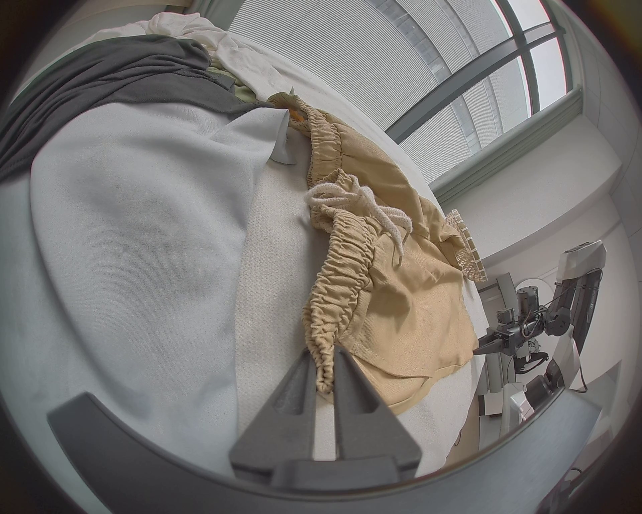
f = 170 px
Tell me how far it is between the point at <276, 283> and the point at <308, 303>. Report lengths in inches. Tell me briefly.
It's about 1.1 in.
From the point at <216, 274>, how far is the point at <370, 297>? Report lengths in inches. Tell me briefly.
3.2 in or so.
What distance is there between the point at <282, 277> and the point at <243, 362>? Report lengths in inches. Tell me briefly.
I'd say 2.1 in.
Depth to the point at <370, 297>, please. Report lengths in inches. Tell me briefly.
3.8 in, roughly.
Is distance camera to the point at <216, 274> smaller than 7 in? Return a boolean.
True
